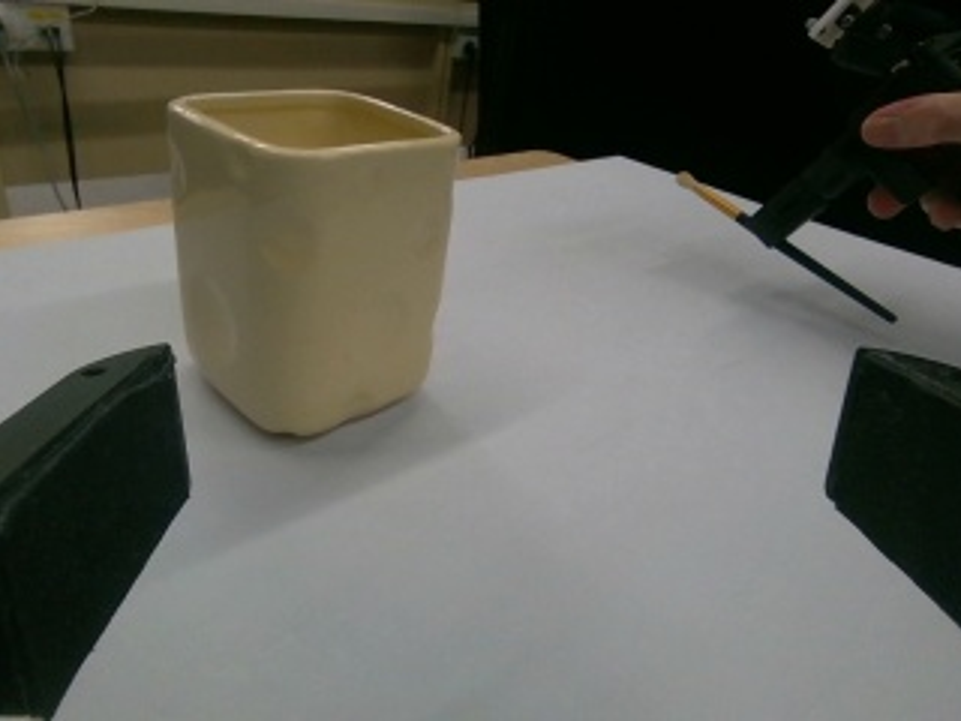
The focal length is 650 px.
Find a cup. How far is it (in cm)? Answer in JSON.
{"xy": [313, 169], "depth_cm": 19.0}
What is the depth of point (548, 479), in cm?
25.1
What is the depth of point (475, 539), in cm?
22.0
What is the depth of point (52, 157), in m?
1.401
